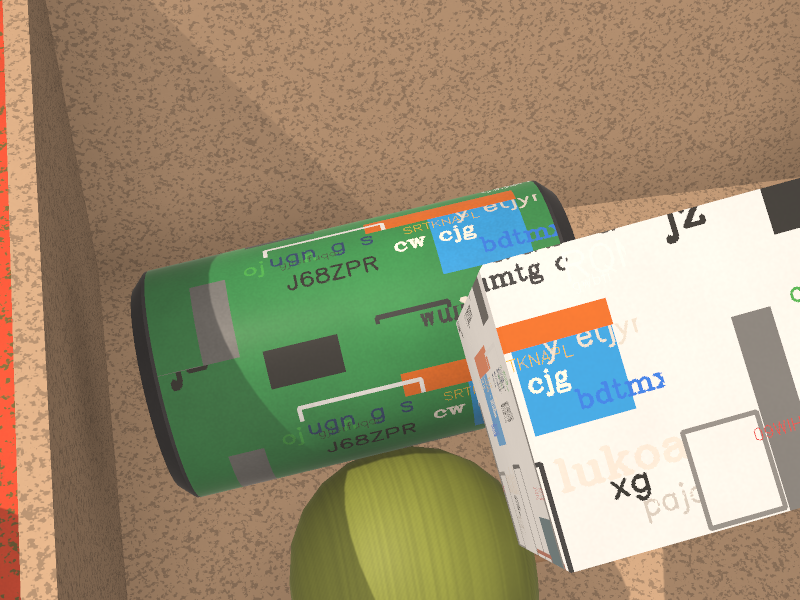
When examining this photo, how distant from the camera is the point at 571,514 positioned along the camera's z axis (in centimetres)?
27.1

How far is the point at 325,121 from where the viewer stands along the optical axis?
0.511 meters

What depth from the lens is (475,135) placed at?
1.741 feet

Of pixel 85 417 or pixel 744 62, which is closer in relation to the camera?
pixel 85 417

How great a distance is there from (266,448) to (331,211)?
0.587 feet

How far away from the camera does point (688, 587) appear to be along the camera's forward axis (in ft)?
1.480

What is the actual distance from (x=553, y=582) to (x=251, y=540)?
0.322 ft

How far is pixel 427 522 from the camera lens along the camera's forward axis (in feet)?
1.235

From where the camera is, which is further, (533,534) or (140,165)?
(140,165)

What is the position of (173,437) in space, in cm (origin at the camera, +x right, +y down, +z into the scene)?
(-6.0, 3.6, 37.5)

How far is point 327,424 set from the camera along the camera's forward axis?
38.0 centimetres

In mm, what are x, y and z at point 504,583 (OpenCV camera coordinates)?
(28, 76, 379)

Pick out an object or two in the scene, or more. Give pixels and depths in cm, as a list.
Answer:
- can (325, 339): 37.4 cm

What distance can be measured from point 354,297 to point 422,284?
1.8 cm

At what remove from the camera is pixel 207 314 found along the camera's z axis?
0.377 meters

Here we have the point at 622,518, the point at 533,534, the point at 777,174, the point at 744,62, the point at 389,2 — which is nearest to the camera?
the point at 622,518

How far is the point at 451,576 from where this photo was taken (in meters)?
0.372

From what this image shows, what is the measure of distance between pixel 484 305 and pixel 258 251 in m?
0.122
